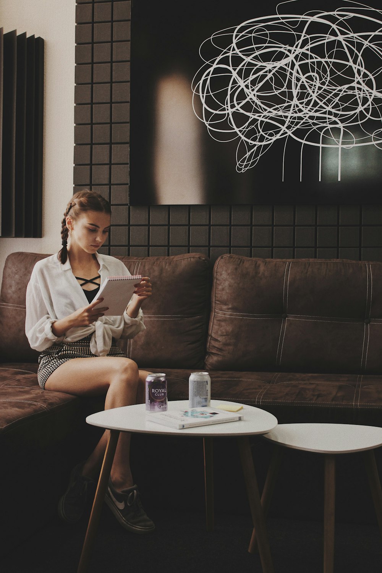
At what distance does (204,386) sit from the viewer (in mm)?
1819

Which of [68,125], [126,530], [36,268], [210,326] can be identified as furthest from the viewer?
[68,125]

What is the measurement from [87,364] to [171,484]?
59cm

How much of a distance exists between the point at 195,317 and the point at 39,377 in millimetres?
897

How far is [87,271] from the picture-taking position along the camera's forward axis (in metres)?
2.48

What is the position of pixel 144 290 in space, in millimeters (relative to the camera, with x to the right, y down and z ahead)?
(-208, 16, 2385)

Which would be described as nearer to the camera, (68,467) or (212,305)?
(68,467)

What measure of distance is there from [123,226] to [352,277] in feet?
4.56

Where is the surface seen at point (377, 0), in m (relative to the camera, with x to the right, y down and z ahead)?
(1.03, -1.57, 2.96)

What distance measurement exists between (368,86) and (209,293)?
145cm

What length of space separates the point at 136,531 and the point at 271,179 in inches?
78.5

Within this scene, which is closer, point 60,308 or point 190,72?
point 60,308

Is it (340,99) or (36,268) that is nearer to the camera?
(36,268)

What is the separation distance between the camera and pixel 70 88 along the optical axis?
338 centimetres

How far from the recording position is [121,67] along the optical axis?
328 cm

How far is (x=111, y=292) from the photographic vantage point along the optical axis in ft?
6.98

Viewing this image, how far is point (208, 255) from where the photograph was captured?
126 inches

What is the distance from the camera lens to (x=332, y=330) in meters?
2.67

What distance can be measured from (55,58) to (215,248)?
159 centimetres

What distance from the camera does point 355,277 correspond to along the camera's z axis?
270cm

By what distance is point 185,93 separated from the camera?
10.4 feet

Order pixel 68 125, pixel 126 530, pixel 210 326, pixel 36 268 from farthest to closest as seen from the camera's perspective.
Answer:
pixel 68 125 → pixel 210 326 → pixel 36 268 → pixel 126 530

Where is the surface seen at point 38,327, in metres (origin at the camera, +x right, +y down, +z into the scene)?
(-0.63, 0.17, 2.23)
